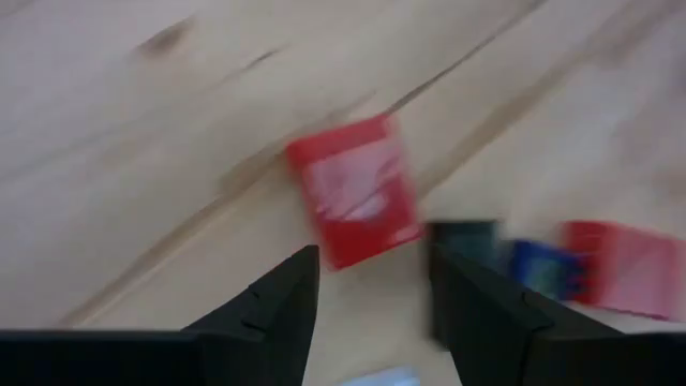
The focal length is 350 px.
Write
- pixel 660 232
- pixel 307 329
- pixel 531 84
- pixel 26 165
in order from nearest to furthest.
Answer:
pixel 307 329 < pixel 26 165 < pixel 531 84 < pixel 660 232

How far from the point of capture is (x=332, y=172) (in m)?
0.144

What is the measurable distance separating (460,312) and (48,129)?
16.7 centimetres

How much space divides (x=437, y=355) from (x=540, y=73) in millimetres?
171

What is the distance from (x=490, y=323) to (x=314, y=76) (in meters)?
0.135

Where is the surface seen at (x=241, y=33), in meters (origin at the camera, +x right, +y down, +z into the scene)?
(-0.048, -0.075, 0.159)

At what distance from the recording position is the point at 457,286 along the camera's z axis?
86 millimetres

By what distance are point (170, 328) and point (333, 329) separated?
2.85 inches

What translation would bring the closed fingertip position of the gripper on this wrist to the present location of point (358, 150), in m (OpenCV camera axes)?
(-0.005, -0.038, 0.037)

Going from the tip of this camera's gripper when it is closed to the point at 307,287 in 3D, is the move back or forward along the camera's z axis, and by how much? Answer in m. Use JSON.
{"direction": "back", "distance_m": 0.027}

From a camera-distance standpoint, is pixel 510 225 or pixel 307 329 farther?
pixel 510 225

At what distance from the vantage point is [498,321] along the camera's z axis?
0.068 meters

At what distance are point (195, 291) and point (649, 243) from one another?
23.3 cm

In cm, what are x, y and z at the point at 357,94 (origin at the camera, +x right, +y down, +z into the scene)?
(0.6, -5.1, 17.3)

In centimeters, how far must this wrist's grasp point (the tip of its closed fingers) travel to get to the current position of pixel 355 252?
3.8

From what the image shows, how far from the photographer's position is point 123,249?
145 mm

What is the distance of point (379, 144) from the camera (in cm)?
15.0

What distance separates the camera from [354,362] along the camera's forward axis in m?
0.170

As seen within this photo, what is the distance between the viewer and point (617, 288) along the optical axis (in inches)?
7.08

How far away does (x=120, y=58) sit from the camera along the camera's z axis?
0.146m

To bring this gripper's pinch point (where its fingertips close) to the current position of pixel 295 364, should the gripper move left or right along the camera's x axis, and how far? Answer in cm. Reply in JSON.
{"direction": "left", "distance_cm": 2.1}

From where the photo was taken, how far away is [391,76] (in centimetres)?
17.8

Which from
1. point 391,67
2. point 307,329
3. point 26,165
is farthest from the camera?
point 391,67

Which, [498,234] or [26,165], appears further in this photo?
[498,234]

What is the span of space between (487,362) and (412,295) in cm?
10.6

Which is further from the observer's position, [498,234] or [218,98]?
[498,234]

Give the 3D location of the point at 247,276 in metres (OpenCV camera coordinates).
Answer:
(-0.045, 0.036, 0.157)
